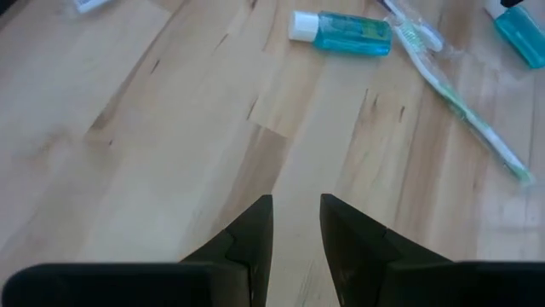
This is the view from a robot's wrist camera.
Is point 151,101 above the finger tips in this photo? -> Yes.
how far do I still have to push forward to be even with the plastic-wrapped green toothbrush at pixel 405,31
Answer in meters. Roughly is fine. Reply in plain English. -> Along the gripper's pointing direction, the plastic-wrapped green toothbrush at pixel 405,31 lies ahead of the fingertips by 0.19 meters.
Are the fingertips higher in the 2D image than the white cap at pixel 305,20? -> No.
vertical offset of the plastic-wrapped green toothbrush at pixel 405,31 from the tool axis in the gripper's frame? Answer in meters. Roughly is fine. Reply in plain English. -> The TCP, moving up or down in the gripper's frame to center on the plastic-wrapped green toothbrush at pixel 405,31, needs to go 0.08 meters up.
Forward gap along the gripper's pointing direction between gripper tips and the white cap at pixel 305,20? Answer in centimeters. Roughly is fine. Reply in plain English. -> Along where the gripper points, the separation between its tips and the white cap at pixel 305,20 is 16 centimeters.
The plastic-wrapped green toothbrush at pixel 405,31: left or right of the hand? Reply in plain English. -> Compared with the jaws, the plastic-wrapped green toothbrush at pixel 405,31 is off to the right.
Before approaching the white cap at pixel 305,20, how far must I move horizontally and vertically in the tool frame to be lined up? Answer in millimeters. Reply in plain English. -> To line the gripper up with the white cap at pixel 305,20 in its own frame, it should move 15 millimeters right and 84 millimeters up.
